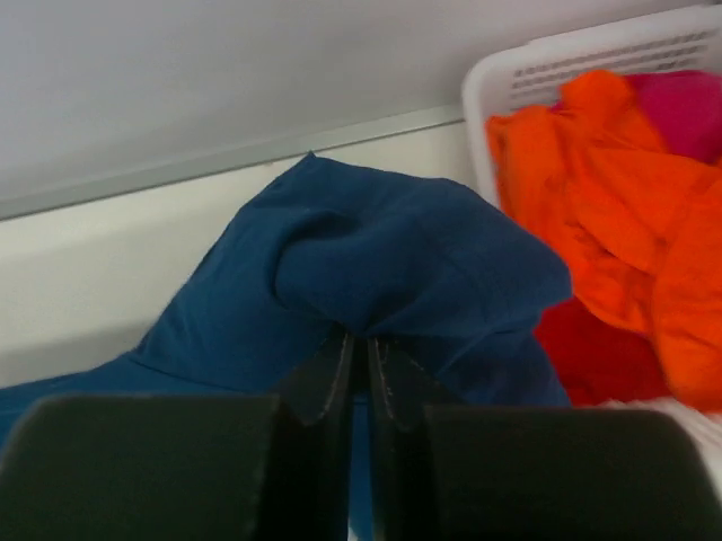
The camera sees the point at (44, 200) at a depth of 530 millimeters.
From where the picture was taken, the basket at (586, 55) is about 368 millimeters away.
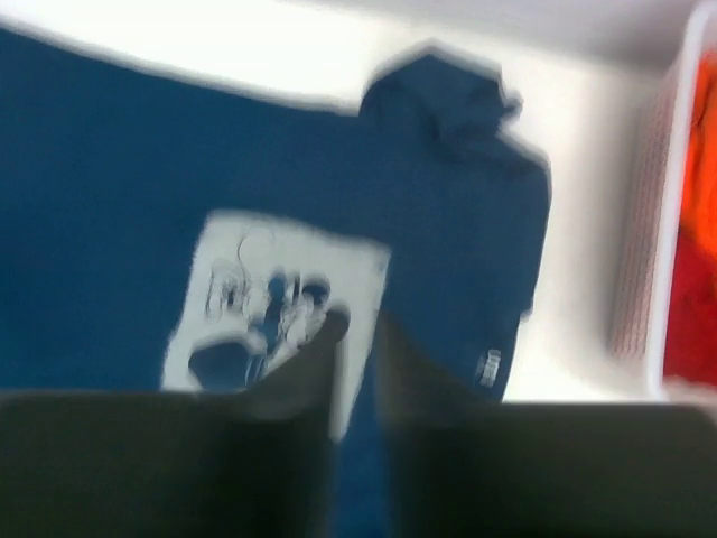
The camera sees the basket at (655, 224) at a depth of 347 millimeters.
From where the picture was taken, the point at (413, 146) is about 420 millimeters away.
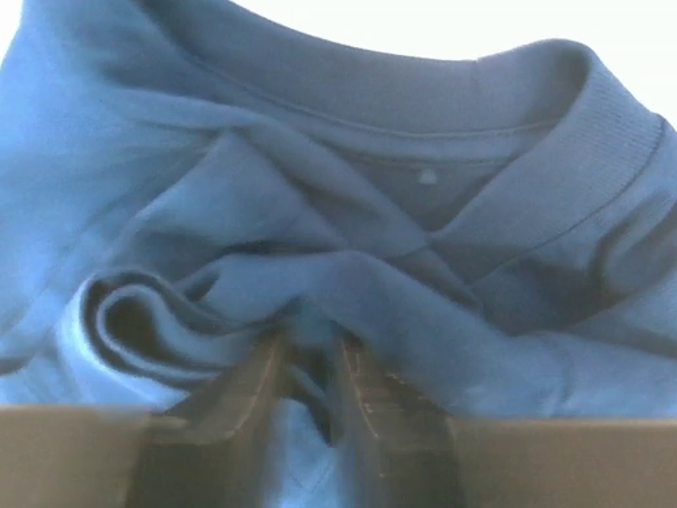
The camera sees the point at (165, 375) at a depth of 124 millimeters.
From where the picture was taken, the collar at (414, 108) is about 126 millimeters away.
